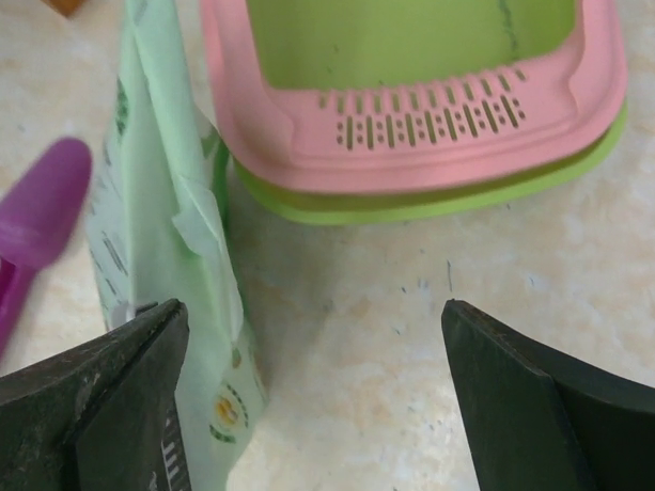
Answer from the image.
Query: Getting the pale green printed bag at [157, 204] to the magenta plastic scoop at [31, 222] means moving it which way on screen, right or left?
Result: left
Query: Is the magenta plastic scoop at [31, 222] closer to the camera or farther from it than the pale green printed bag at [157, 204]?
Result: farther
